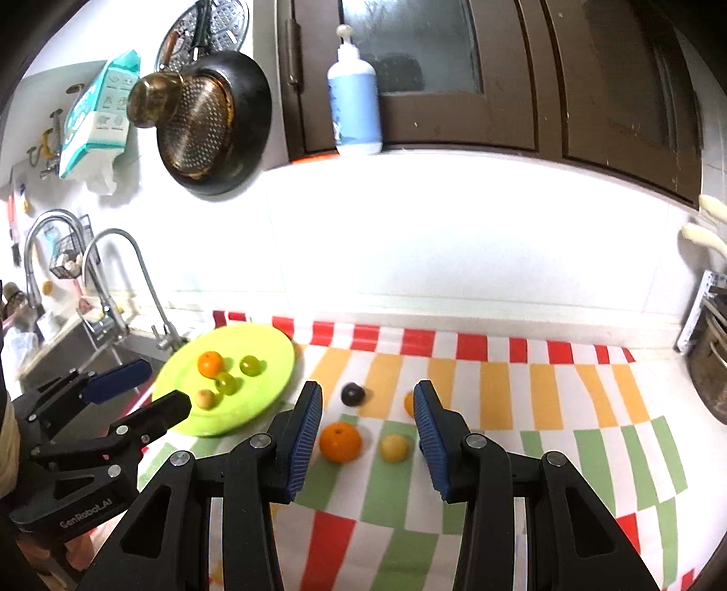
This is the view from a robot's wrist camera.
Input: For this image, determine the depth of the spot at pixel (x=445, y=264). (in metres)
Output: 0.343 m from the camera.
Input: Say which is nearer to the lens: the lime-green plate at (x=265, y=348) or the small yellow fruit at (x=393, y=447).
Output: Looks like the small yellow fruit.
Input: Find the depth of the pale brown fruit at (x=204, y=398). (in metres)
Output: 0.283 m from the camera.
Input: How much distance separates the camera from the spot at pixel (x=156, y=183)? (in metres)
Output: 0.363 m.
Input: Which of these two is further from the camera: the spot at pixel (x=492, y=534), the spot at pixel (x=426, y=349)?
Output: It would be the spot at pixel (x=426, y=349).
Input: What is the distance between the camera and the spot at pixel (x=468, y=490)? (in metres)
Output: That's 0.063 m.
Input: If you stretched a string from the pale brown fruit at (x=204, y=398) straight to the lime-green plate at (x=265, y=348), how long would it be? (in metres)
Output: Looks like 0.123 m.
